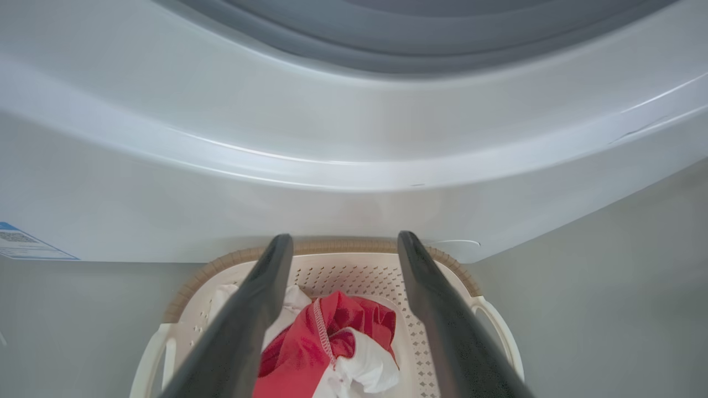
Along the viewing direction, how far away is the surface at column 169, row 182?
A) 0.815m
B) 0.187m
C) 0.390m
B) 0.187m
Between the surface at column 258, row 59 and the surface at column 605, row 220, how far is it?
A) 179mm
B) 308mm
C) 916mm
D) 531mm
C) 916mm
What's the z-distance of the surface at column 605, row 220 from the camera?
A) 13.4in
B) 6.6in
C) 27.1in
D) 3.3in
C) 27.1in
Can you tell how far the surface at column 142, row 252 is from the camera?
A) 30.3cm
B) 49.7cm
A) 30.3cm
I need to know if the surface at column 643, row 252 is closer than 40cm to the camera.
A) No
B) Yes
A) No
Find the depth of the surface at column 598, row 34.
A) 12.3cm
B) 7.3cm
A) 12.3cm
